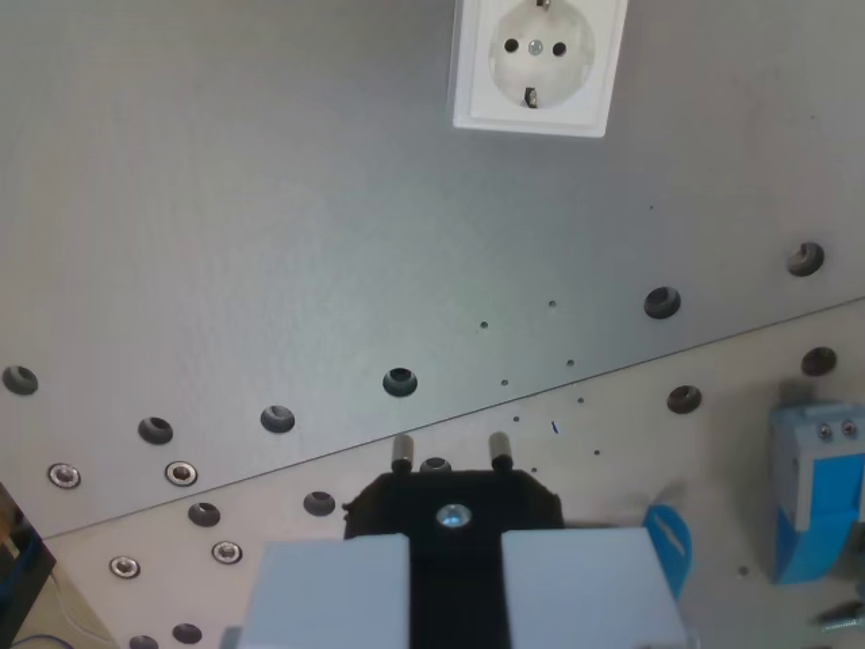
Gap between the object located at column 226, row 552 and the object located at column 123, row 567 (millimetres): 45
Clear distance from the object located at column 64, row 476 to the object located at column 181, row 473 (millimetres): 48
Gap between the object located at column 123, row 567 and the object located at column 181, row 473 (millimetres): 65
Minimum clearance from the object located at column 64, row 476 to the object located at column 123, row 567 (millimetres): 54
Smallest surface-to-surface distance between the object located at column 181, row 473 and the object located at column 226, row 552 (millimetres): 44
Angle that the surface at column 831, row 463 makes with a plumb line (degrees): 86
